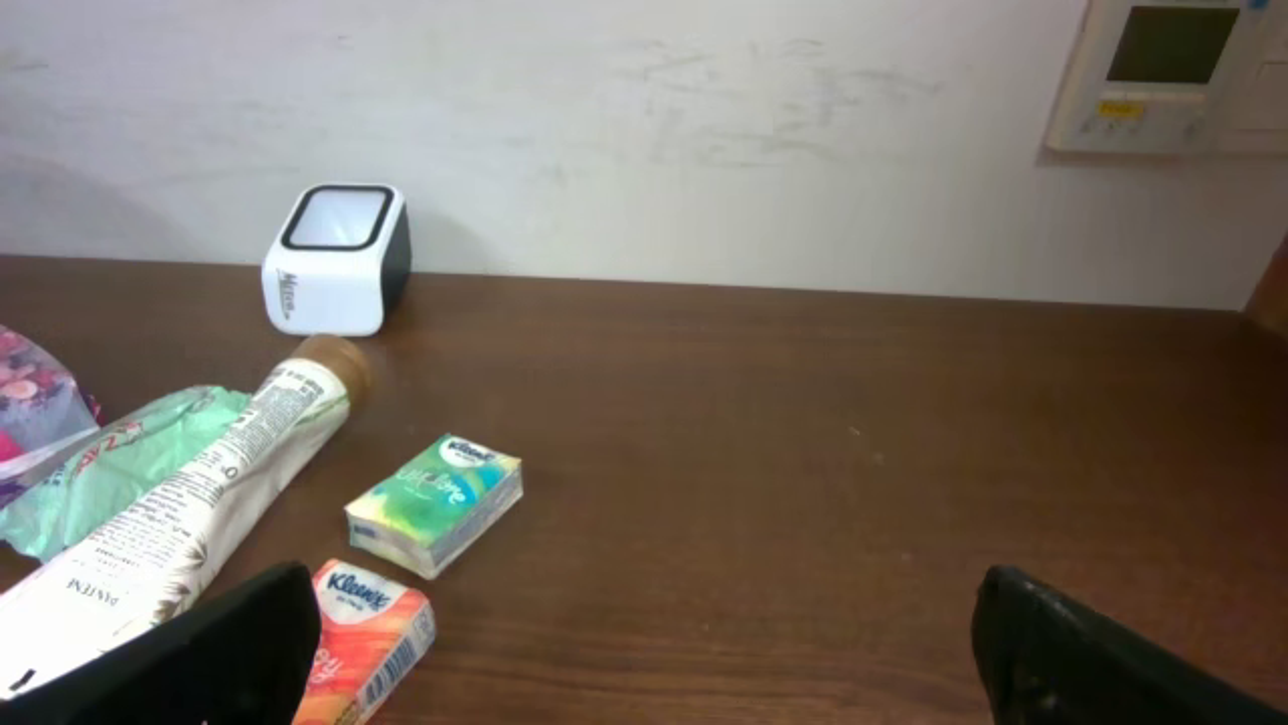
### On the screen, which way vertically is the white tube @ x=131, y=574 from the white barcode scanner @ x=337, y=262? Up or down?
down

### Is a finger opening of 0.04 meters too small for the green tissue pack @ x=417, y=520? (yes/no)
yes

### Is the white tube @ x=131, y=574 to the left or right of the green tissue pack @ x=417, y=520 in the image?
left

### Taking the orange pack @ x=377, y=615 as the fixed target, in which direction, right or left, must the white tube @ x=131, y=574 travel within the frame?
right

